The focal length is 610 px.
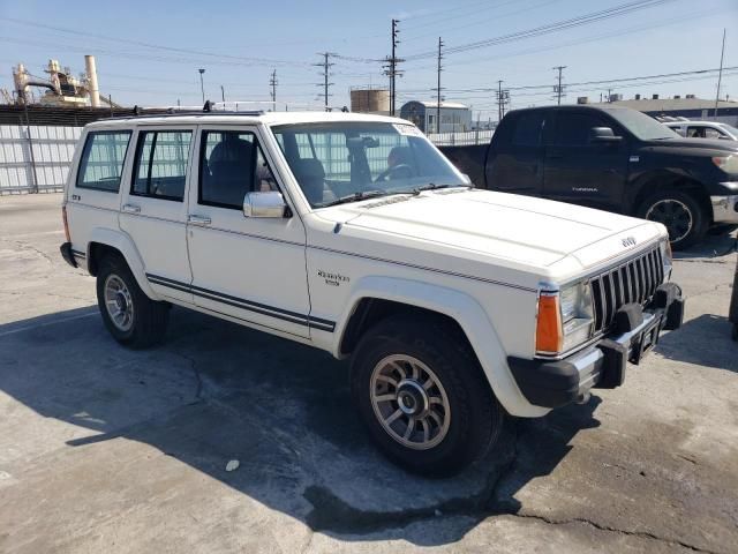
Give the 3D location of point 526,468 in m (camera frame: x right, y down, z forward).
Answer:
(0.90, 1.09, 3.50)

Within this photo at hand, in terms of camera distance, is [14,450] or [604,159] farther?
[604,159]

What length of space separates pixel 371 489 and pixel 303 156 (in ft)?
6.85

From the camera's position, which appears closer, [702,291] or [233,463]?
[233,463]

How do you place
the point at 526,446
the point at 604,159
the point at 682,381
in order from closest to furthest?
the point at 526,446
the point at 682,381
the point at 604,159

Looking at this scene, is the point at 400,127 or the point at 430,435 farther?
the point at 400,127

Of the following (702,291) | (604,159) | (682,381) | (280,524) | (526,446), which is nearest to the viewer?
(280,524)

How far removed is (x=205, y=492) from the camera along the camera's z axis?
10.8 feet

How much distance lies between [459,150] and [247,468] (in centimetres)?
755

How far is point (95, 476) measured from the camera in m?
3.48

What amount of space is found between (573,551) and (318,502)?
1.26 m

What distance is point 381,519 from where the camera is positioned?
120 inches

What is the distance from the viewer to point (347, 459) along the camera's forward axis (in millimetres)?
3592

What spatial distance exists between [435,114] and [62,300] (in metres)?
53.9

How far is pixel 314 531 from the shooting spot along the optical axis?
9.78ft

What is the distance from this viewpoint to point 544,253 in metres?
3.01

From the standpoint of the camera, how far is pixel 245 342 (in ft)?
18.4

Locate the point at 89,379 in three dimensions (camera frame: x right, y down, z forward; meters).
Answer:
(-2.21, 0.81, 4.85)

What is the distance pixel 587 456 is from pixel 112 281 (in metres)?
4.16

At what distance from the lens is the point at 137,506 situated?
3.19 meters

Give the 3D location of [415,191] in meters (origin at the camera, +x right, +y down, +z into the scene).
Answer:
(0.32, -0.60, 4.26)

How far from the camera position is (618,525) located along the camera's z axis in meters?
2.96

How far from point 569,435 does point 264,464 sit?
1.87 m
